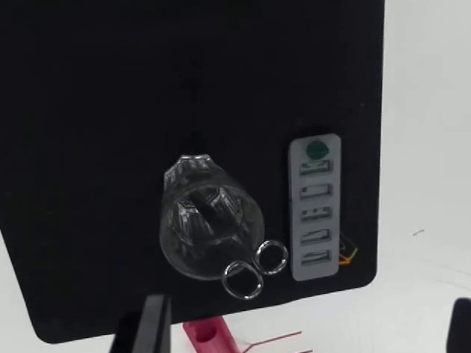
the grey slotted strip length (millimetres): 149
